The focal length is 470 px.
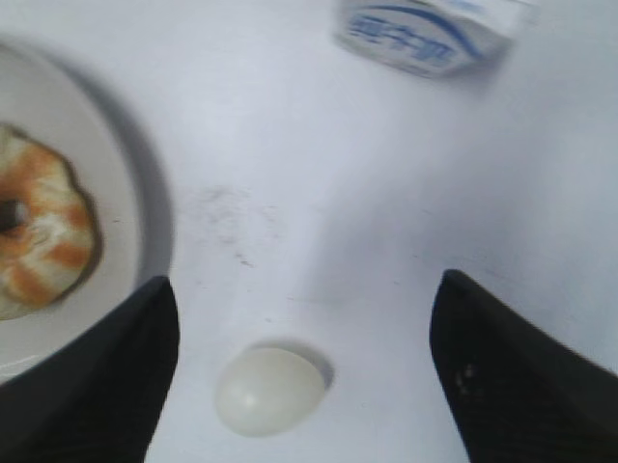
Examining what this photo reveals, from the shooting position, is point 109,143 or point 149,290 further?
point 109,143

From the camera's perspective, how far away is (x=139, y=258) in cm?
27.7

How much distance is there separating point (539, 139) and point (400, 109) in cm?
7.5

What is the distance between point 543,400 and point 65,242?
0.26m

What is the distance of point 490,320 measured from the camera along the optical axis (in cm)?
9.3

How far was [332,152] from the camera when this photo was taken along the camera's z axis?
0.859ft

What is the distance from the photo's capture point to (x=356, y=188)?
0.27 m

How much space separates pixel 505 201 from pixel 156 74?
20.2 cm

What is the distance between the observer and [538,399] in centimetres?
7.2

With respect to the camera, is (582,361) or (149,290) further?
(149,290)

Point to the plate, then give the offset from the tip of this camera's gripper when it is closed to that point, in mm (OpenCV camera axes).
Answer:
(107, 193), offset (-115, -37, 150)

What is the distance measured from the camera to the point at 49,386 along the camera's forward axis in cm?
7.4

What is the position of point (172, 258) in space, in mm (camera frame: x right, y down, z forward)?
(-82, 26, 281)

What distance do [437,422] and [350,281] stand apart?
0.10m

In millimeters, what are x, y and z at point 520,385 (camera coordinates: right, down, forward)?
(34, 28, 78)

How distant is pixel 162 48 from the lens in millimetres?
255

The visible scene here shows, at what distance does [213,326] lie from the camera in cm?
28.9

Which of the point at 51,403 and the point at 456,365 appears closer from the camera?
the point at 51,403
